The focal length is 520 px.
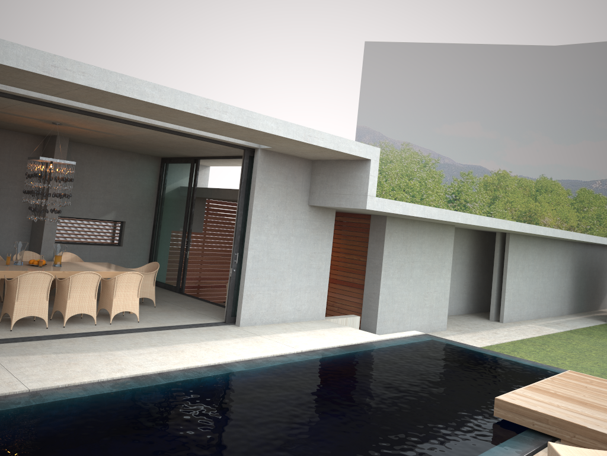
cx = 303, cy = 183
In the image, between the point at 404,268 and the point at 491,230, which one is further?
the point at 491,230

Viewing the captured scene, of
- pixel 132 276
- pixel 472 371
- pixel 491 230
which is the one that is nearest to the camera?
pixel 472 371

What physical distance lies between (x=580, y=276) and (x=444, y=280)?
1161 centimetres

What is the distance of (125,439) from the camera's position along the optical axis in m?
4.51

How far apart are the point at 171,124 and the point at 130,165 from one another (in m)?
5.17

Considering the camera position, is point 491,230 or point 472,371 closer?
point 472,371

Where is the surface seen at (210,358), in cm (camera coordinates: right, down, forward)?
(-128, 241, 722)

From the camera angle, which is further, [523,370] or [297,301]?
[297,301]

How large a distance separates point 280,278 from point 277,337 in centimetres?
144

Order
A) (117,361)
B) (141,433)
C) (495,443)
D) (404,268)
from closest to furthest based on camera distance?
(141,433) → (495,443) → (117,361) → (404,268)

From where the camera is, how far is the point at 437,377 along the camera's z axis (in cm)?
752

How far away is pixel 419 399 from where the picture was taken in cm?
641

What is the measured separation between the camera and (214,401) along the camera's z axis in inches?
222

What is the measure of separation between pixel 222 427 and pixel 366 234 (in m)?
8.68

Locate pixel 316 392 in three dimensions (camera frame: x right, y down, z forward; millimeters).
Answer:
(153, 2496, 6291)

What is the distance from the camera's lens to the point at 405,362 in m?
8.19

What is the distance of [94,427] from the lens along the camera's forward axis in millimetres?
4677

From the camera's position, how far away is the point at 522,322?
1794cm

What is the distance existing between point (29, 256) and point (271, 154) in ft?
16.7

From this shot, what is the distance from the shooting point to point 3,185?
434 inches

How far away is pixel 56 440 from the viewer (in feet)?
14.3

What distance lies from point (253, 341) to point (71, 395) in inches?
137

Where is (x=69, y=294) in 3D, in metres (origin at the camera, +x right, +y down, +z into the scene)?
(-3.61, 1.70, 8.09)
